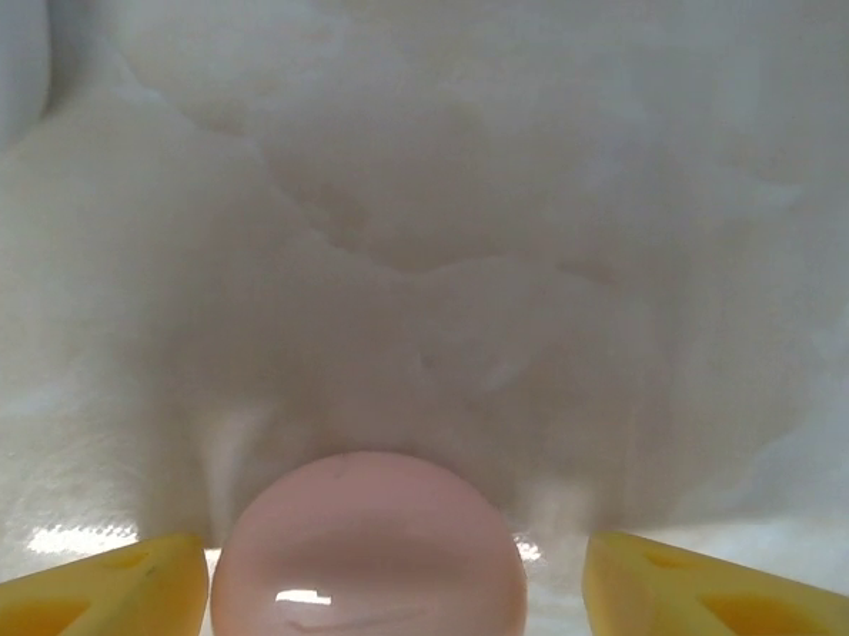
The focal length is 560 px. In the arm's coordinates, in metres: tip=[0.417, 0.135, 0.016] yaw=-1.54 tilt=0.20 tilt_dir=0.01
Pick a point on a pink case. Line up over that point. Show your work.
Pink case: at (365, 601)
Where the gripper would land: (396, 560)
Gap right in the picture ~ -0.005 m
Gap up in the picture ~ 0.003 m
Picture right, in the arm's axes = (cos(yaw), sin(yaw)) = (cos(-1.54), sin(-1.54)) = (0.031, -1.000)
Picture up, in the arm's axes = (-sin(yaw), cos(yaw)) = (1.000, 0.031)
Move = gap right * picture right + gap up * picture up = -0.005 * (0.031, -1.000) + 0.003 * (1.000, 0.031) = (0.003, 0.005) m
New position = tip + move = (0.417, 0.135) + (0.003, 0.005) = (0.420, 0.140) m
Length of the move = sqrt(0.003**2 + 0.005**2) = 0.006 m
Lined up before moving (within 0.02 m)? 0.006 < 0.02, so yes
